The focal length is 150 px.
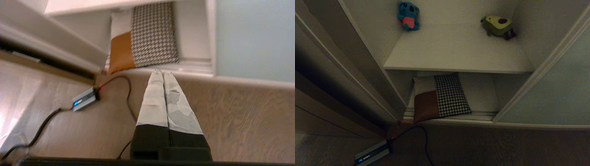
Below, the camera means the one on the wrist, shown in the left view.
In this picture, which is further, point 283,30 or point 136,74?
point 136,74

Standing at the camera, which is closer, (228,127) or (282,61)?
(282,61)

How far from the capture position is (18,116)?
1485 mm

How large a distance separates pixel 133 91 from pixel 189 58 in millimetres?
431

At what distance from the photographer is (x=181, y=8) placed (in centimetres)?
90.8

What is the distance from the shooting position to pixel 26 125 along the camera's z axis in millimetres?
1406

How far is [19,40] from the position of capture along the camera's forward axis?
2.227 ft

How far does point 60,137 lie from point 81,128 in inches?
9.09

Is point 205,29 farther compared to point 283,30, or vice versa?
point 205,29

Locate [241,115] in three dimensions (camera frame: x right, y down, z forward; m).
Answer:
(0.482, 0.168, 0.755)

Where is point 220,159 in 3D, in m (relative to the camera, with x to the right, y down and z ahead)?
(0.359, 0.380, 0.735)

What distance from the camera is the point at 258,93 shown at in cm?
74.5

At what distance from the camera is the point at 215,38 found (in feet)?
1.294

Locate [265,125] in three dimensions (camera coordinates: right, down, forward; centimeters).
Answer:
(57.0, 20.2, 71.3)

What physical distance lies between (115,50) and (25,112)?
4.161 ft

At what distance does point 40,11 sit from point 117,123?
749 millimetres

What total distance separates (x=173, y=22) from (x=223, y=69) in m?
0.409

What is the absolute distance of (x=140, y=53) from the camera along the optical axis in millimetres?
836

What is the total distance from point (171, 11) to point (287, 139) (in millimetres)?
866

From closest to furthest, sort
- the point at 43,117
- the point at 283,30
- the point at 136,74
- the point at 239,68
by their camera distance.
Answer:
1. the point at 283,30
2. the point at 239,68
3. the point at 136,74
4. the point at 43,117

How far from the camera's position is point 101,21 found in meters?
0.957

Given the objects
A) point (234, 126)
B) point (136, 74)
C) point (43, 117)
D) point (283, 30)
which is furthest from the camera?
point (43, 117)

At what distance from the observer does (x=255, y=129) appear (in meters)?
0.723
